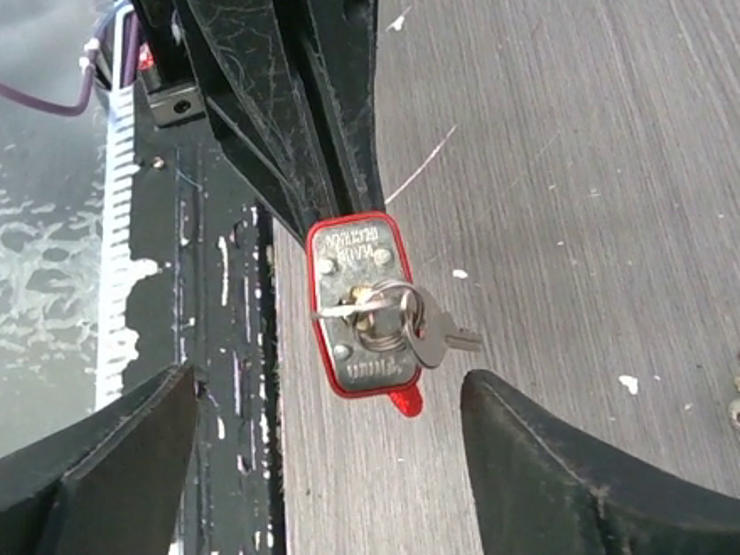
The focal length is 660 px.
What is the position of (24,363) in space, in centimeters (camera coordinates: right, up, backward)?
(-25.1, -6.2, -46.4)

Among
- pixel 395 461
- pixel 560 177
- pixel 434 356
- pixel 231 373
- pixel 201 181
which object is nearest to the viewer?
pixel 434 356

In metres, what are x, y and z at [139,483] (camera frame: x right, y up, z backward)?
(-0.038, -0.034, -0.107)

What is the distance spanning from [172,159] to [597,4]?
0.985 ft

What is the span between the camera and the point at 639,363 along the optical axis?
0.332m

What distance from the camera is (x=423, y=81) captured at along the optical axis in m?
0.433

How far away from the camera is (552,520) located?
0.295 ft

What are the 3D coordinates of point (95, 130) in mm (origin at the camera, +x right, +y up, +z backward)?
(-220, 117, -521)

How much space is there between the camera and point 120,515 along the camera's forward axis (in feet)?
0.322

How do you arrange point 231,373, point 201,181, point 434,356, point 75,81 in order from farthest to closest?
point 75,81
point 201,181
point 231,373
point 434,356

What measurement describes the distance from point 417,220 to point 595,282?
0.109 metres

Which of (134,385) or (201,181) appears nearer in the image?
(134,385)

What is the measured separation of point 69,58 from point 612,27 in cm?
43.7

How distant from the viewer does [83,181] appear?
1.661ft

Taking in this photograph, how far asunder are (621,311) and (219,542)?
255 mm

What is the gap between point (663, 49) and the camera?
384mm

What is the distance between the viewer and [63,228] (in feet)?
1.627

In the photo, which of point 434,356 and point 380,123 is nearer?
point 434,356

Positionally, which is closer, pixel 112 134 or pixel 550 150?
pixel 550 150

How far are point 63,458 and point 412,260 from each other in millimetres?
312

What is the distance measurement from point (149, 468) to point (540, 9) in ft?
1.295

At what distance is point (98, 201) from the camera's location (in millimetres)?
493

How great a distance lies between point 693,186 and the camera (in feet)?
1.157
